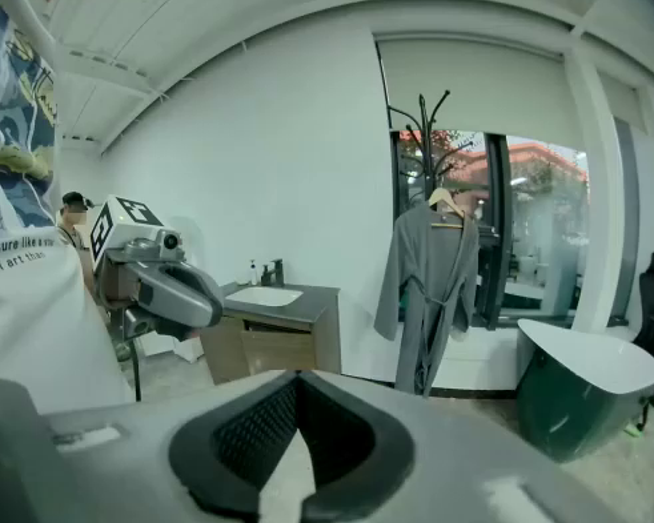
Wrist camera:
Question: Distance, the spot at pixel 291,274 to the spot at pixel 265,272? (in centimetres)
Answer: 16.6 cm.

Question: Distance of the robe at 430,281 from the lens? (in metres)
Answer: 0.839 m.

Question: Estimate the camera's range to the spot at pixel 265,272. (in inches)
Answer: 49.3 in.

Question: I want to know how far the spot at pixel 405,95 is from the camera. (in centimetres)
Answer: 107.2 cm.

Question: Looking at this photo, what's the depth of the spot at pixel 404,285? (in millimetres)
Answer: 815 mm.

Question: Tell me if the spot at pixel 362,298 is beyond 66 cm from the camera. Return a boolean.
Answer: True

